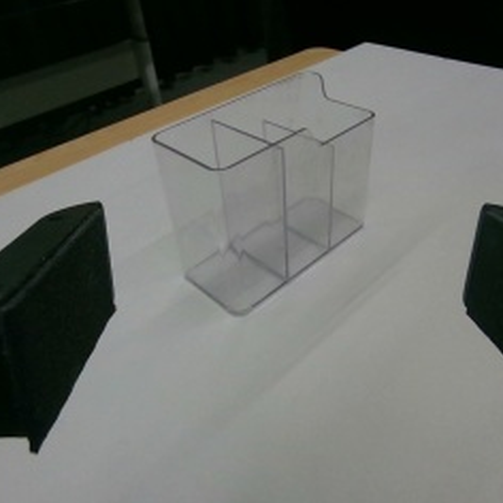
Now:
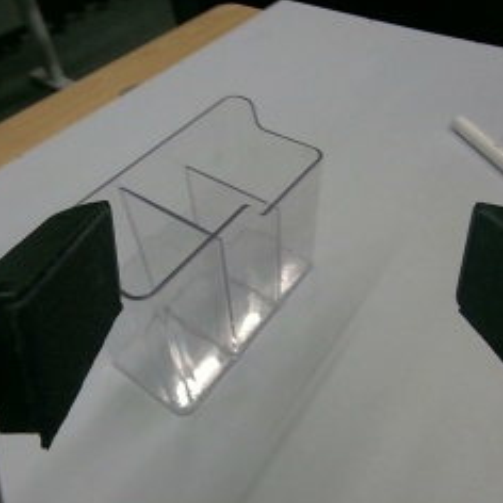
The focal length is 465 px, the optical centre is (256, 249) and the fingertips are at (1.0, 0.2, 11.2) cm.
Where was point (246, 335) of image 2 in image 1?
[298, 268]
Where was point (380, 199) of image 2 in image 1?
[432, 185]
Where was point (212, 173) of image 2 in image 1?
[282, 125]
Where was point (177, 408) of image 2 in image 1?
[234, 310]
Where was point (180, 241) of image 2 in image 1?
[245, 148]
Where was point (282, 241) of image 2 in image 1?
[335, 203]
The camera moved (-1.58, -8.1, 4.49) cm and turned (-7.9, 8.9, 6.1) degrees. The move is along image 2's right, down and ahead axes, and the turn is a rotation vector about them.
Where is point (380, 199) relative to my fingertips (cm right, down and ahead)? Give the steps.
Match in image 1: (432, 185)
Lens distortion: small
Without the rotation = (432, 185) rotated by (7.9, -8.9, -6.1) degrees = (347, 108)
Shift in y = 108 - 199 = -91 px
Pixels from centre = 108 - 249 = -141 px
Depth = (focal length * move down - pixels from centre * move ahead) / shift = (465 * (-8.1) - (-141) * 4.49) / (-91) = (-3766.5 - (-633.09)) / (-91) = -3133.41 / (-91) = 34.4 cm
Right of the camera = (x - centre x) * depth / focal length = (380 - 256) * 34.4 / 465 = 9.2 cm
Down from the camera = (y - centre y) * depth / focal length = (199 - 249) * 34.4 / 465 = -3.7 cm
Offset = (right, down, depth) - fingertips = (9.2, -3.7, 34.4) - (1.0, 0.2, 11.2) = (8.2, -3.9, 23.2) cm
Is that point where the fingertips would close? no
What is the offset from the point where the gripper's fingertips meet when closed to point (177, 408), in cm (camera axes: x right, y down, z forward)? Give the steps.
Match in image 1: (234, 310)
Lens distortion: small
Without the rotation = (234, 310) rotated by (7.9, -8.9, -6.1) degrees = (164, 252)
Shift in y = 252 - 408 = -156 px
Pixels from centre = 252 - 249 = 3 px
Depth = (focal length * move down - pixels from centre * move ahead) / shift = (465 * (-8.1) - 3 * 4.49) / (-156) = (-3766.5 - 13.47) / (-156) = -3779.97 / (-156) = 24.2 cm
Right of the camera = (x - centre x) * depth / focal length = (177 - 256) * 24.2 / 465 = -4.1 cm
Down from the camera = (y - centre y) * depth / focal length = (408 - 249) * 24.2 / 465 = 8.3 cm
Offset = (right, down, depth) - fingertips = (-4.1, 8.3, 24.2) - (1.0, 0.2, 11.2) = (-5.1, 8.1, 13.0) cm
Is that point where the fingertips would close? no
